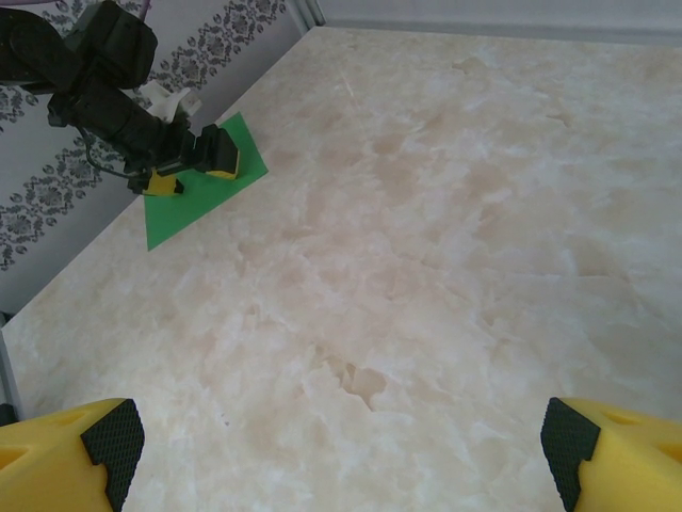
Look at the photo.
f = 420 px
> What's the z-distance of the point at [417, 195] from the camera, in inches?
16.6 inches
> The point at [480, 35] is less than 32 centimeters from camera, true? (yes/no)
no
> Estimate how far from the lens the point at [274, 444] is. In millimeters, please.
336 millimeters
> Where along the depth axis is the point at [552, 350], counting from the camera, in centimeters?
29.0 centimeters
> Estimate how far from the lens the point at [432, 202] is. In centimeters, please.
40.9 centimeters
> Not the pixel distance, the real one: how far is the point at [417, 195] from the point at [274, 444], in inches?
10.4 inches
